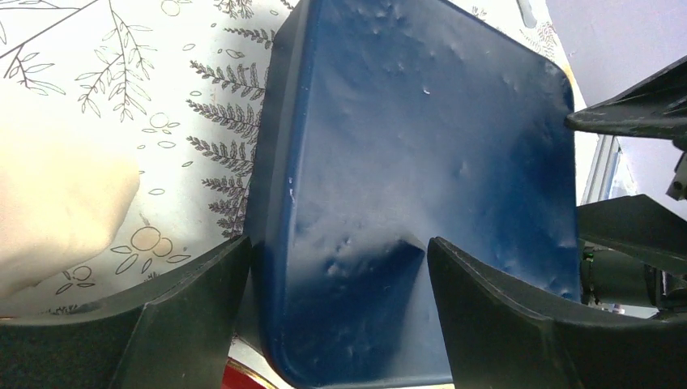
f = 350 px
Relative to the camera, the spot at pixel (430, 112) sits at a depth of 16 cm.
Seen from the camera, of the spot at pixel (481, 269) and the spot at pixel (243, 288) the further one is the spot at pixel (243, 288).
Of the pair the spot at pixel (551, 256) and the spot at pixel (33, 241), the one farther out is the spot at pixel (551, 256).
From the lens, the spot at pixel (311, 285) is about 12 cm away.
